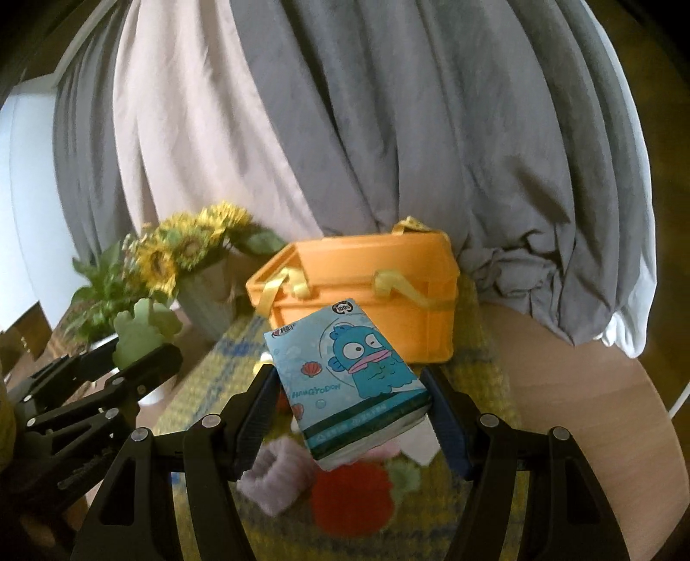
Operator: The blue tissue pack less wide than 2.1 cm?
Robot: nope
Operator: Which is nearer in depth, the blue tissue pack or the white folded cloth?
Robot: Of the blue tissue pack and the white folded cloth, the lower depth value goes to the blue tissue pack.
